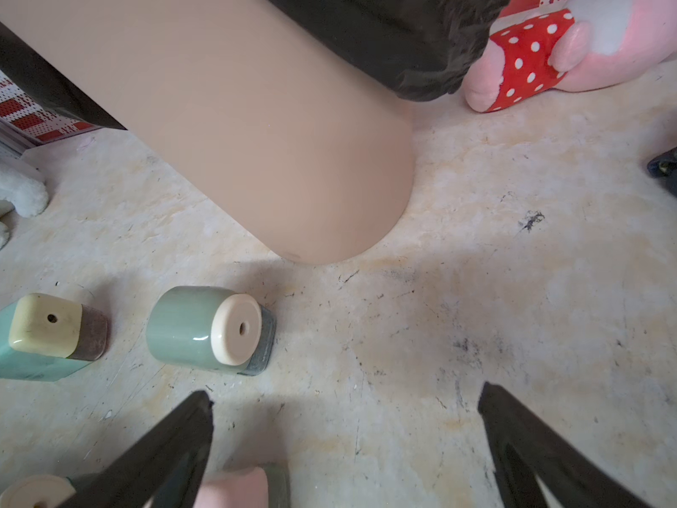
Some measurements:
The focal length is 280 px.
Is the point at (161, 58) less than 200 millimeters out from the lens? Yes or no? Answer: Yes.
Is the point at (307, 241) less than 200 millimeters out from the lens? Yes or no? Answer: No.
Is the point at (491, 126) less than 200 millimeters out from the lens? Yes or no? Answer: No.
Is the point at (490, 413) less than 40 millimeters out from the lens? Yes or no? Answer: No.
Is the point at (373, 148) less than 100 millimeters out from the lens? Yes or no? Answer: No.
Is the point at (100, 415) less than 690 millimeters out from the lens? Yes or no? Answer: Yes.
